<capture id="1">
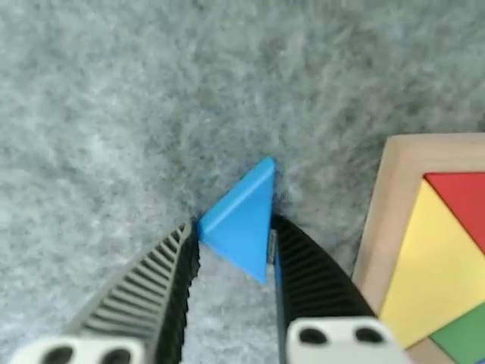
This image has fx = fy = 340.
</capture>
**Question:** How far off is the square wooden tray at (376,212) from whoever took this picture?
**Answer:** about 4.5 in

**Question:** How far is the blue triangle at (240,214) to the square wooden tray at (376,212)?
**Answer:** about 1.8 in

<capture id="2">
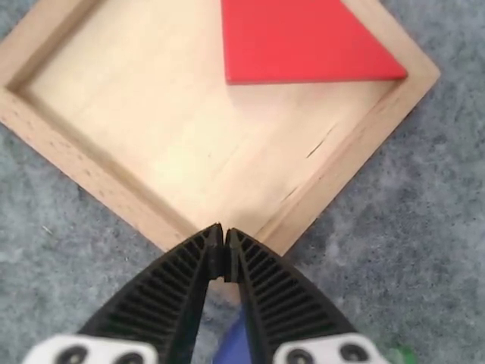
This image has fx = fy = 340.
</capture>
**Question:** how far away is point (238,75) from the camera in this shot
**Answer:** about 4.9 in

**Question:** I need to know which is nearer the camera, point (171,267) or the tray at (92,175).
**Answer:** point (171,267)

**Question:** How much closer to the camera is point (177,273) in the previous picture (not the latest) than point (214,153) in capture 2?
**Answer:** 1.4 in

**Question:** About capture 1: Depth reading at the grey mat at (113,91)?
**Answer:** about 3.8 in

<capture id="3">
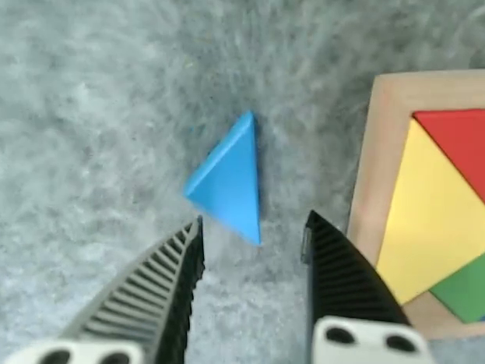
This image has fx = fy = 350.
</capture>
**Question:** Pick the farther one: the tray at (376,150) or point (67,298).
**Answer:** point (67,298)

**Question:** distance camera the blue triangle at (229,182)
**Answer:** about 4.7 in

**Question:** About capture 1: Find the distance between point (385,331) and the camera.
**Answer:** about 3.0 in

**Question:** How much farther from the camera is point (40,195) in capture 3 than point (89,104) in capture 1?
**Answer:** 1.2 in

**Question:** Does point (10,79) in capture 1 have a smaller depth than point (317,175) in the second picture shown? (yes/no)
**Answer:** yes

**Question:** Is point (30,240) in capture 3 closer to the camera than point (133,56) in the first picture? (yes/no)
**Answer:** no

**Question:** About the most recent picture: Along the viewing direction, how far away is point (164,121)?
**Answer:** about 4.5 in

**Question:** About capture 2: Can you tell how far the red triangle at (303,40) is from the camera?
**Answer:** about 4.9 in

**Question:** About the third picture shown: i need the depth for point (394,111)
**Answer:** about 4.2 in

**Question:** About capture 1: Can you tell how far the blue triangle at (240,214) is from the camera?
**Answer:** about 4.3 in

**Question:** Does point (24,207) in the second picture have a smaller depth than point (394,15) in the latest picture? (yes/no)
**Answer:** no

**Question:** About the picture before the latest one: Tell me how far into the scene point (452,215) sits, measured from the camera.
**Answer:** about 5.9 in

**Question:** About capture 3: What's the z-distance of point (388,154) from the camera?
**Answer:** about 4.5 in

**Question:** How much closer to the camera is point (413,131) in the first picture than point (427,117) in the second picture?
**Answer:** 1.6 in

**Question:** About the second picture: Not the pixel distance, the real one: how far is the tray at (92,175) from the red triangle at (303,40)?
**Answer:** about 3.5 in

